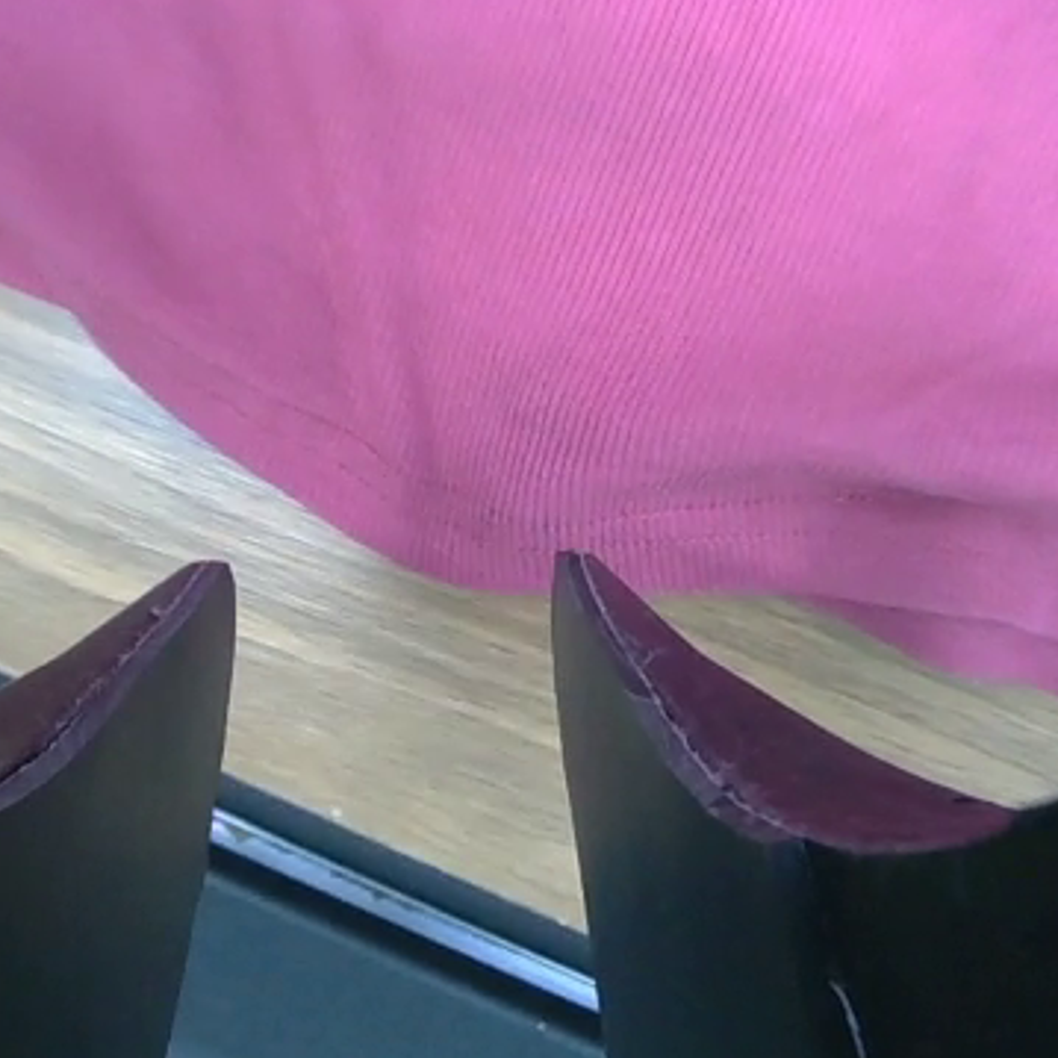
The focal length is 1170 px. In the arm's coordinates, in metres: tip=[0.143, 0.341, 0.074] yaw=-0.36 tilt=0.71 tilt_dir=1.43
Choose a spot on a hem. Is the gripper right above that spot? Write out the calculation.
Hem: at (658, 517)
Going straight down, the gripper lands at: (456, 497)
Gap right in the image ≈ 0.034 m
Gap up in the image ≈ -0.002 m
Image right, in the arm's axes = (cos(yaw), sin(yaw)) = (cos(-0.36), sin(-0.36)) = (0.936, -0.352)
Image up, in the arm's axes = (-sin(yaw), cos(yaw)) = (0.352, 0.936)
Move = gap right × image right + gap up × image up = 0.034 × (0.936, -0.352) + (-0.002) × (0.352, 0.936) = (0.031, -0.014) m
Goal = tip + move = (0.143, 0.341) + (0.031, -0.014) = (0.174, 0.327) m
Distance to move = √(0.031² + (-0.014)²) = 0.034 m
Lined up (within 0.02 m)? 0.034 ≥ 0.02, so no
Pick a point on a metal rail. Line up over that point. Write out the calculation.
Metal rail: at (366, 870)
Going straight down, the gripper lands at: (456, 497)
Gap right in the image ≈ -0.018 m
Gap up in the image ≈ -0.075 m
Image right, in the arm's axes = (cos(yaw), sin(yaw)) = (cos(-0.36), sin(-0.36)) = (0.936, -0.352)
Image up, in the arm's axes = (-sin(yaw), cos(yaw)) = (0.352, 0.936)
Move = gap right × image right + gap up × image up = -0.018 × (0.936, -0.352) + (-0.075) × (0.352, 0.936) = (-0.043, -0.064) m
Goal = tip + move = (0.143, 0.341) + (-0.043, -0.064) = (0.100, 0.277) m
Distance to move = √((-0.043)² + (-0.064)²) = 0.077 m
Lined up before the move (within 0.02 m)? 0.077 ≥ 0.02, so no
